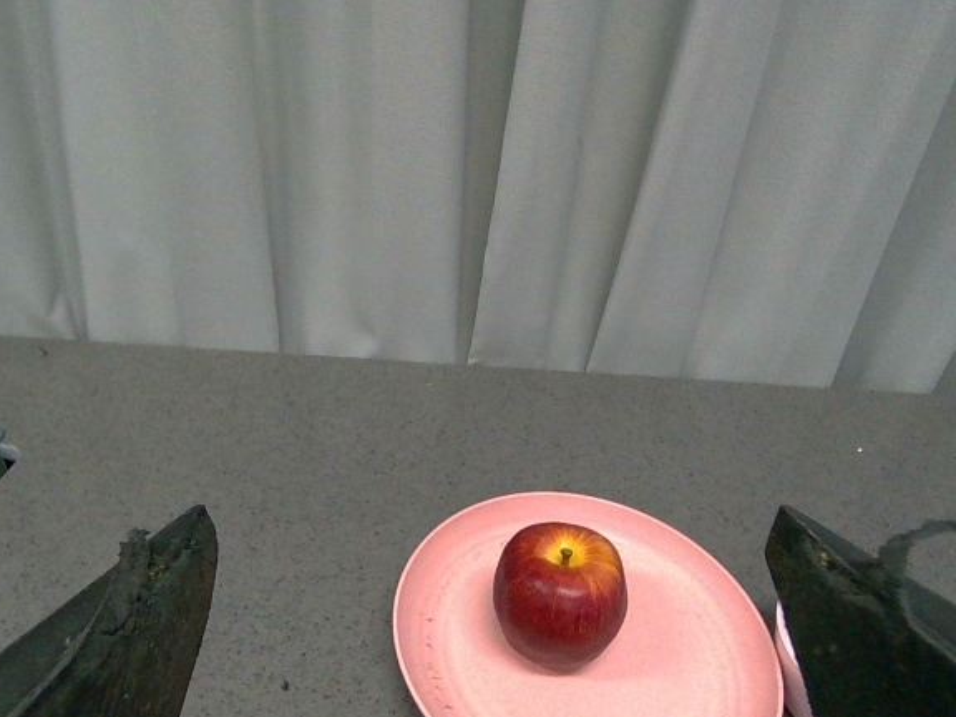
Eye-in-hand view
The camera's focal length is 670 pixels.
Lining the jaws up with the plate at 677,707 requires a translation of 0.136 meters right and 0.272 meters down.
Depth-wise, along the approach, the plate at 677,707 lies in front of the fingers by 0.162 meters.
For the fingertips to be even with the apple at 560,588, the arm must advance 0.181 meters.
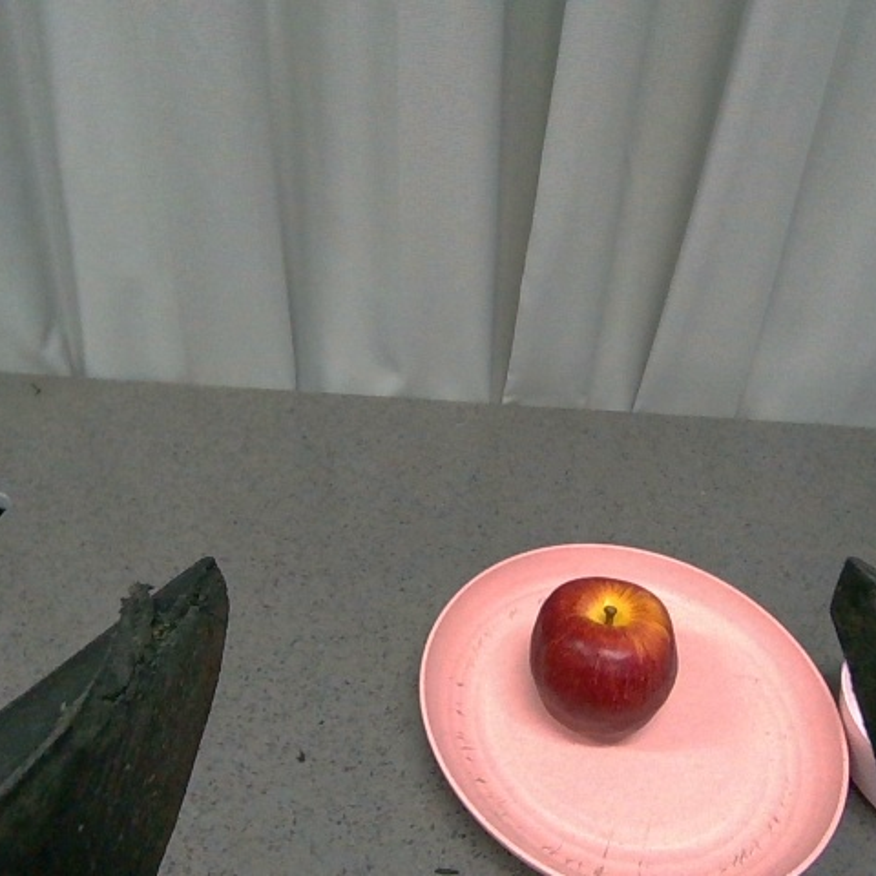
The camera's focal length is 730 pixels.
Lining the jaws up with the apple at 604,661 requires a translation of 0.063 meters right and 0.200 meters down.
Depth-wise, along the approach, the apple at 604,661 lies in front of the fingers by 0.176 meters.
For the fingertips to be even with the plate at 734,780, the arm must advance 0.162 meters.
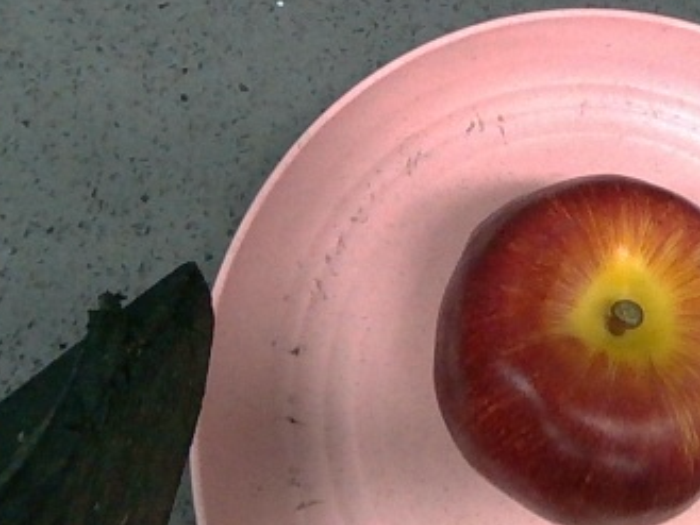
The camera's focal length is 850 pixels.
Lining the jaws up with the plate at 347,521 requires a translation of 0.043 meters left and 0.127 meters down.
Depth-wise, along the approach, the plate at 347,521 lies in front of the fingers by 0.061 meters.
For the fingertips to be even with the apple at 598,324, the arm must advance 0.055 meters.
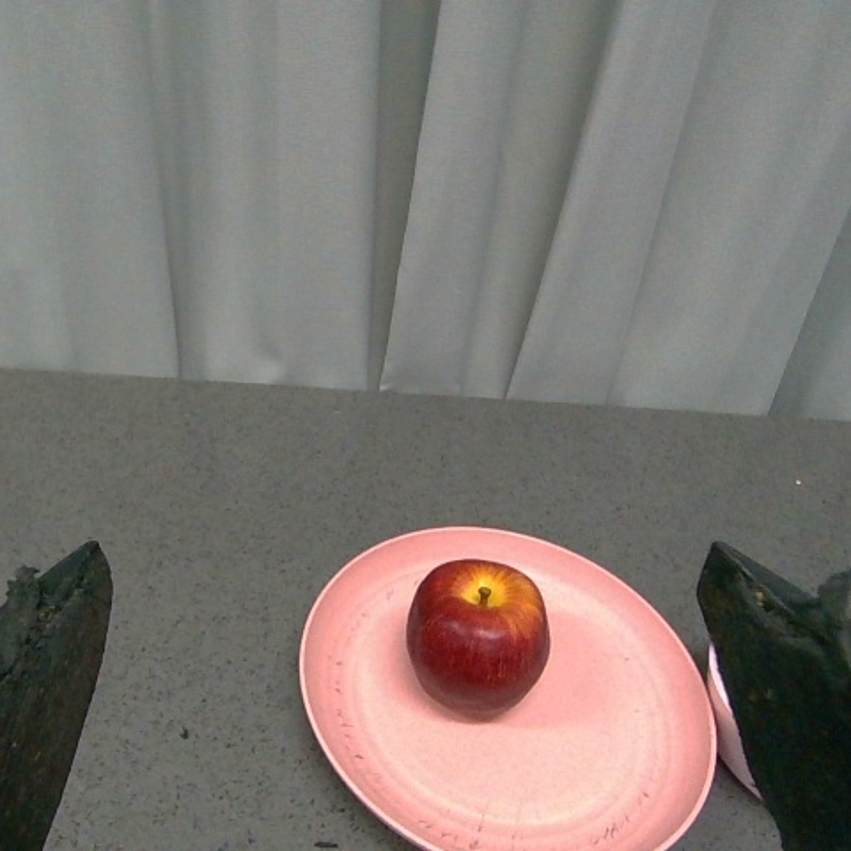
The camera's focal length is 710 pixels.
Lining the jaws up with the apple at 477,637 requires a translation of 0.064 meters right and 0.199 meters down.
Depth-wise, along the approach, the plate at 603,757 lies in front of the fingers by 0.162 meters.
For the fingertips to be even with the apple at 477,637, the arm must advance 0.179 meters.
